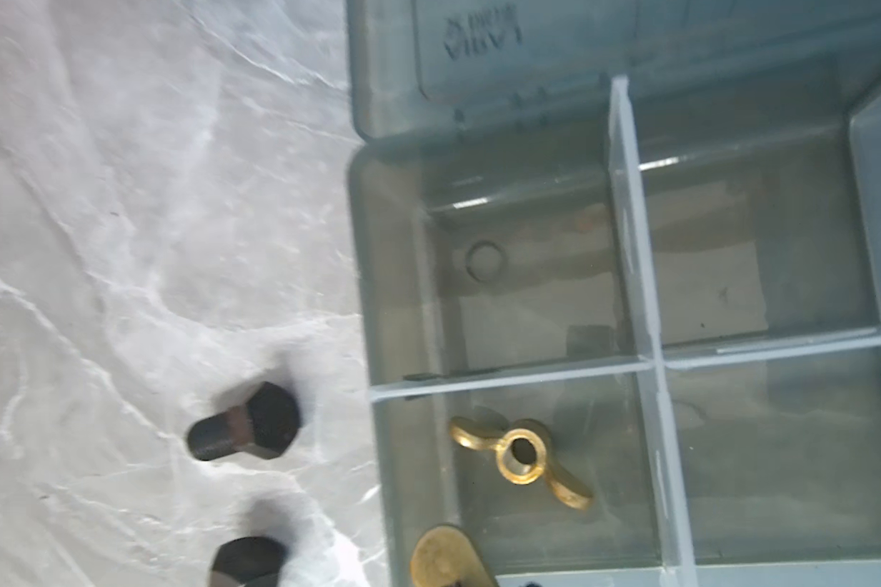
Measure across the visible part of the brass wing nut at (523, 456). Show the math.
Physical size: about 2.0 cm
Endpoints: (507, 479), (545, 428)
Size in the image = sqrt((545 - 507)^2 + (479 - 428)^2) = 64 px
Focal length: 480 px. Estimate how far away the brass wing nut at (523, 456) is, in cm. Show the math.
Depth = focal length * physical size / size in the image = 480 * 2.0 / 64 = 15.0 cm
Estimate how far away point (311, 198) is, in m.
0.19
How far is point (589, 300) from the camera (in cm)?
16.6
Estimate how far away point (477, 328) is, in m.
0.17
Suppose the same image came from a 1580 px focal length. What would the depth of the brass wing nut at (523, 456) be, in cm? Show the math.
Depth = focal length * physical size / size in the image = 1580 * 2.0 / 64 = 49.4 cm
